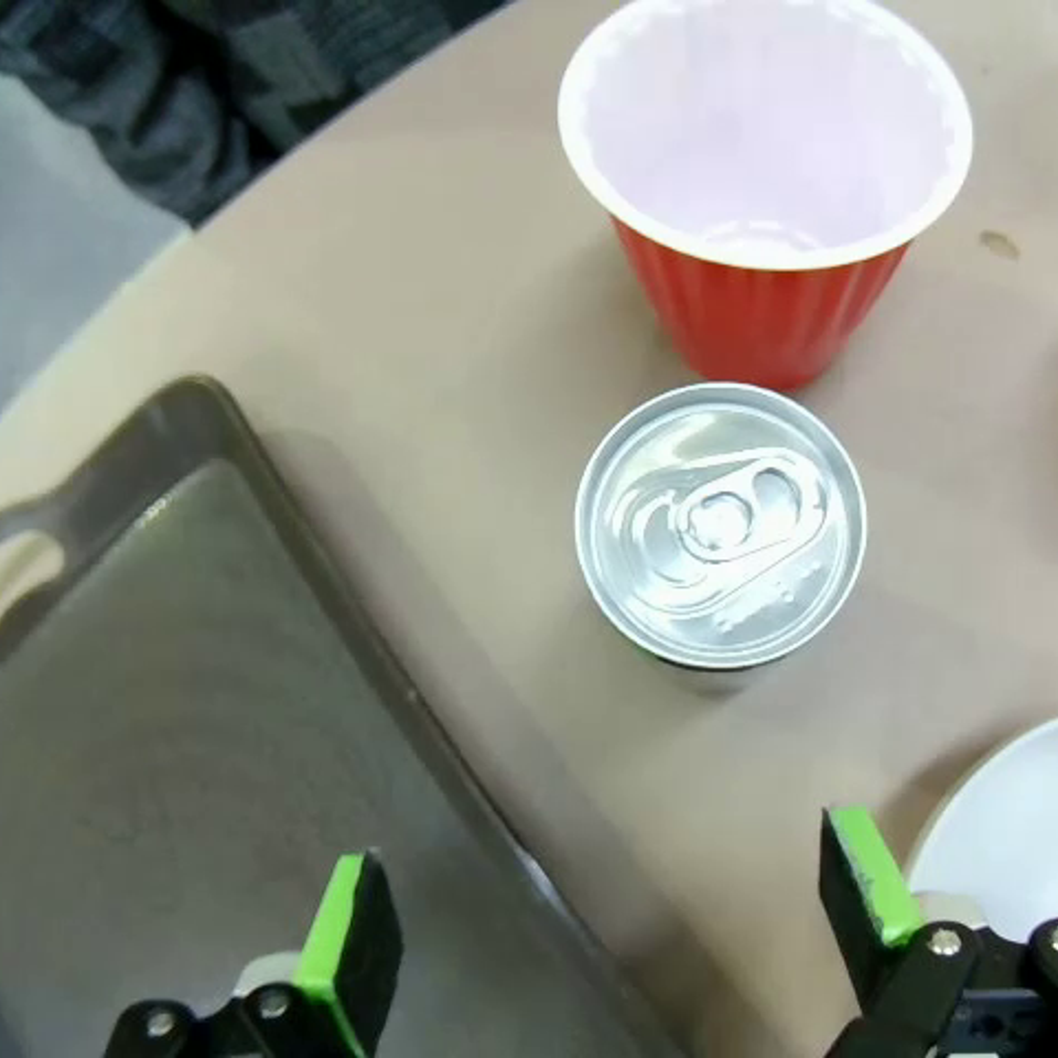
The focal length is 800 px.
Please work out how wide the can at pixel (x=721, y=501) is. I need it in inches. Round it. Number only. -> 2
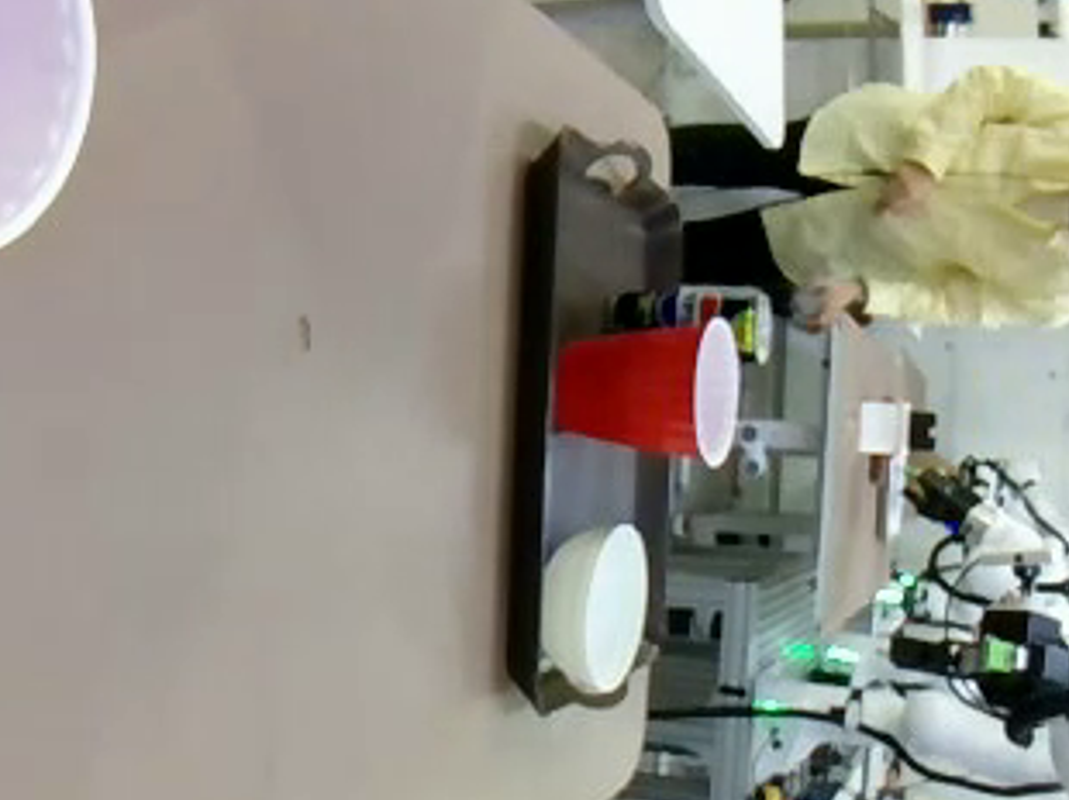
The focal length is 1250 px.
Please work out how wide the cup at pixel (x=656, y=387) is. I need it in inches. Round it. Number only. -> 3
